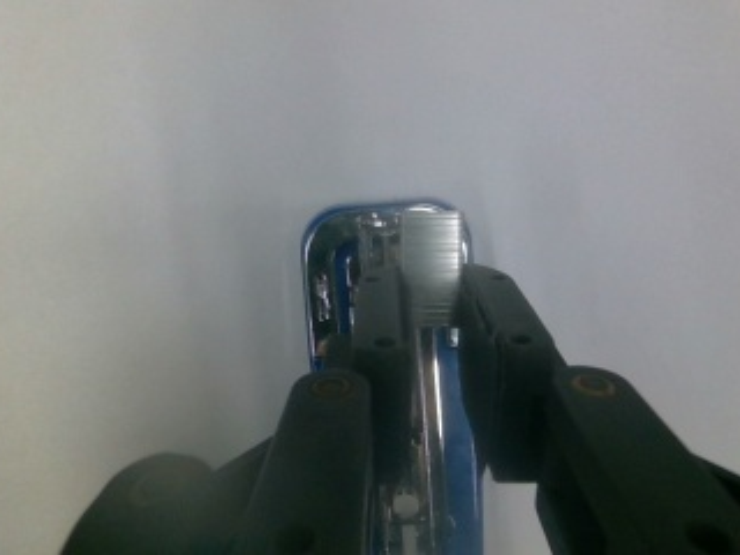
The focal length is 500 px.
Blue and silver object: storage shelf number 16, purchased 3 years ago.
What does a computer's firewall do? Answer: A firewall monitors network traffic and blocks connections that its rules don't allow.
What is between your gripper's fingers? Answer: A small, ridged, silvery block that looks like a strip of staples is between my fingers.
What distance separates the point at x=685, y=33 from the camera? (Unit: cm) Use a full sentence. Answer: The z-distance from the camera to the point at x=685, y=33 is 17.2cm.
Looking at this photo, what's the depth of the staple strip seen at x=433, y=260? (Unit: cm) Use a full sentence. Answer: The staple strip seen at x=433, y=260 is at a depth of 10.0cm.
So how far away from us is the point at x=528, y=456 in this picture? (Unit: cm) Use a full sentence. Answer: In camera coordinates, the point at x=528, y=456 has a depth of 7.5cm.
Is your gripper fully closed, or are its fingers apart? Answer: My gripper's fingers are partly open, with a gap between them.
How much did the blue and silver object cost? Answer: I can't tell its price from the photo.
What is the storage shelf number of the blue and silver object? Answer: Its storage shelf number is 16.
